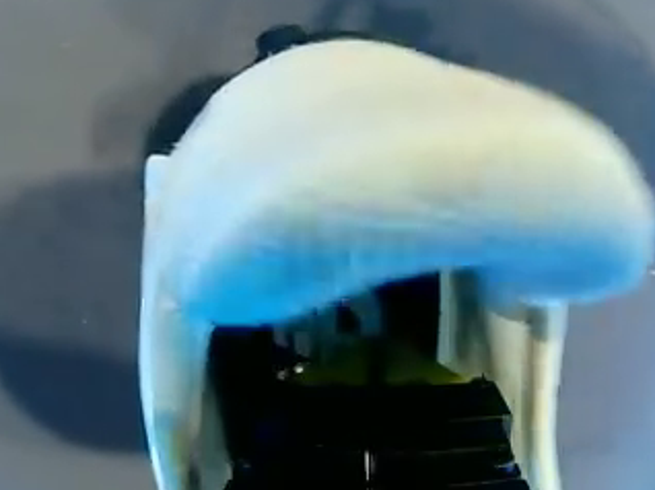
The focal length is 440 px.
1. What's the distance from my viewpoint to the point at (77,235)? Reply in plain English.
The camera is separated from the point at (77,235) by 12.7 cm.
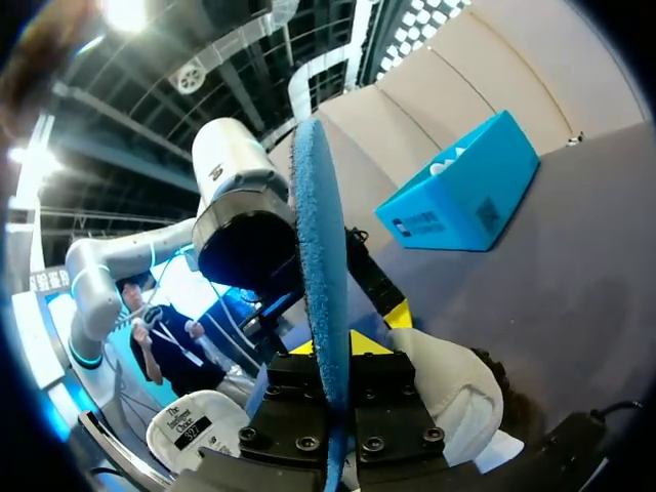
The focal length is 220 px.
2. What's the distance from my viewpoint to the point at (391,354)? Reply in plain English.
The camera is separated from the point at (391,354) by 8.4 cm.
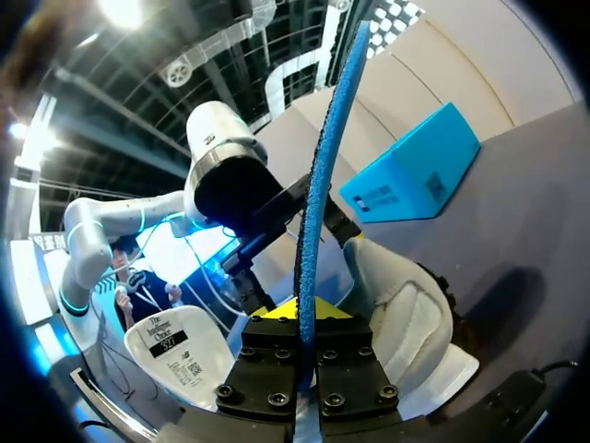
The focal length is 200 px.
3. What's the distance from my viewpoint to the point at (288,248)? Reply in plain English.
The camera is separated from the point at (288,248) by 197.5 cm.
